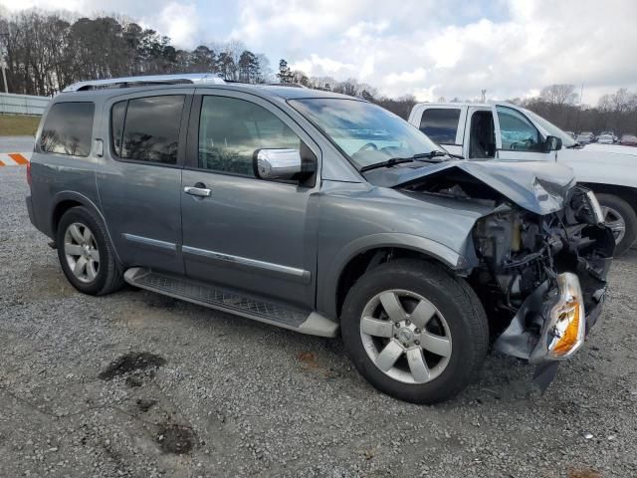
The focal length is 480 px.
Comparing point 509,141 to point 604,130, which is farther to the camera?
point 604,130

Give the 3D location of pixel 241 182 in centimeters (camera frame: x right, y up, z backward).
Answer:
(-52, 38, -325)

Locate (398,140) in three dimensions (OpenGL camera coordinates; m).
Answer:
(0.61, 0.74, -3.66)

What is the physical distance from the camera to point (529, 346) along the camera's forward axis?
2.57 meters

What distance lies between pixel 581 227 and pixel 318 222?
196 cm

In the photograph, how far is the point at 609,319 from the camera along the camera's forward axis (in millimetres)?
4133

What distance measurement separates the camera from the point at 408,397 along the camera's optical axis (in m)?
2.76

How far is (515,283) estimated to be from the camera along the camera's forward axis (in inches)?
108

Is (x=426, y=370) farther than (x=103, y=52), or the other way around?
(x=103, y=52)

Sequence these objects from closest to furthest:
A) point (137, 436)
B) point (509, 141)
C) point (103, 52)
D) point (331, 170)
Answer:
point (137, 436), point (331, 170), point (509, 141), point (103, 52)

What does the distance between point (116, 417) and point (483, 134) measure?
6.61 meters

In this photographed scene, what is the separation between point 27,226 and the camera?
6898mm

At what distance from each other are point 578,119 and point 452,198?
88.0 meters

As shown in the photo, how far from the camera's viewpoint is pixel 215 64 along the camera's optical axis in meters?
53.6

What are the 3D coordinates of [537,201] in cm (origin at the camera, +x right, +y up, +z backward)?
(122, 21, -268)

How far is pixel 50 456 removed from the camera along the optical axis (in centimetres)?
231

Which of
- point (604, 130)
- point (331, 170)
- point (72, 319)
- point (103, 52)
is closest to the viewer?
point (331, 170)

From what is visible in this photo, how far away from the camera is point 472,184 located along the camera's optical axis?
112 inches

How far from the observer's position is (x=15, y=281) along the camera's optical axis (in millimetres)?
4703

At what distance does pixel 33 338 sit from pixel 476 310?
3.09 metres

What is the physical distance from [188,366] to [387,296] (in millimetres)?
1405

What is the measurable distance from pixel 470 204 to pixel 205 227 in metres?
1.81

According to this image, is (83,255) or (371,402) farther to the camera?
(83,255)
